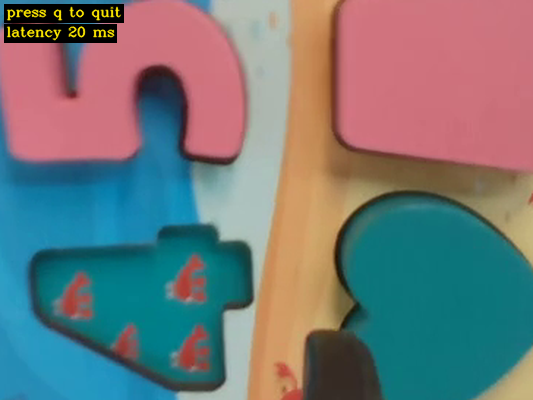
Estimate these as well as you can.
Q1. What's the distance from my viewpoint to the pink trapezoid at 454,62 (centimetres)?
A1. 13.4

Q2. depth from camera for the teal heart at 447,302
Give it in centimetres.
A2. 14.2

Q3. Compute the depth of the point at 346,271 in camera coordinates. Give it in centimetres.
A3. 14.2

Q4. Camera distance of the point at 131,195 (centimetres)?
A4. 14.5

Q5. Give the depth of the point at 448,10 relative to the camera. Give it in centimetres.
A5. 13.3

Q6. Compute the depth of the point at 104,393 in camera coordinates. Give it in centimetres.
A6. 15.2

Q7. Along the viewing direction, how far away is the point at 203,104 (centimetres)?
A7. 13.5

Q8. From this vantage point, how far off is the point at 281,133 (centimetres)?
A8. 14.3

